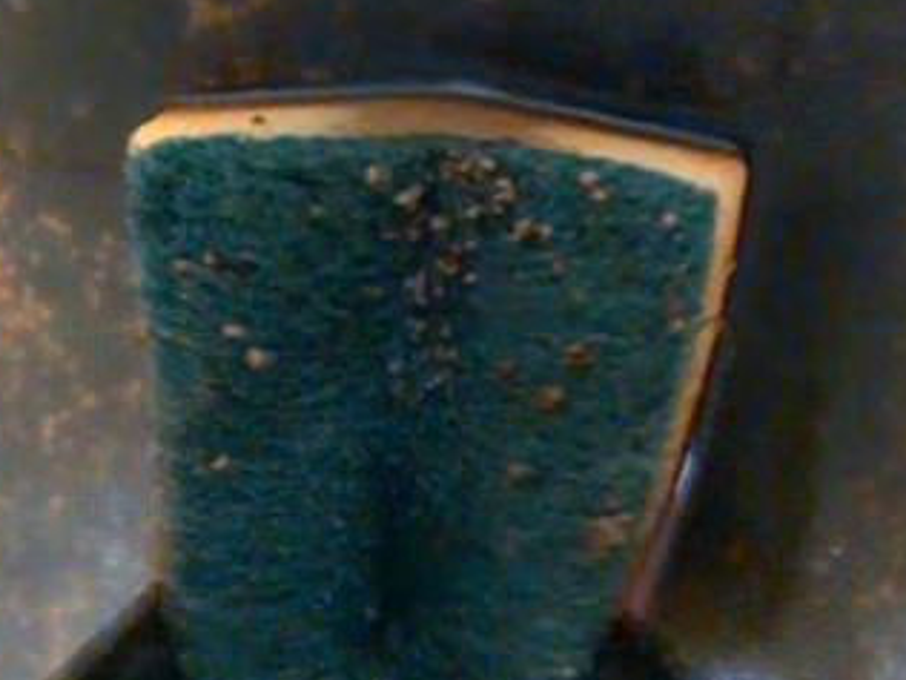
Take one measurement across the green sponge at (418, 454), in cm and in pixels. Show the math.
Physical size ~ 4.1 cm
Edge pixels: (164, 454), (678, 454)
Size in the image = 678 - 164 = 514 px
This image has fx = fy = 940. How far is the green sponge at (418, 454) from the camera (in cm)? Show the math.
Depth = focal length * physical size / size in the image = 940 * 4.1 / 514 = 7.5 cm
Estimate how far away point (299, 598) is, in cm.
7.7
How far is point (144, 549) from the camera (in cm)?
11.2
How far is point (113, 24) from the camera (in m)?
0.101
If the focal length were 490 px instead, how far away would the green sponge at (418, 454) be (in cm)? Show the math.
Depth = focal length * physical size / size in the image = 490 * 4.1 / 514 = 3.9 cm
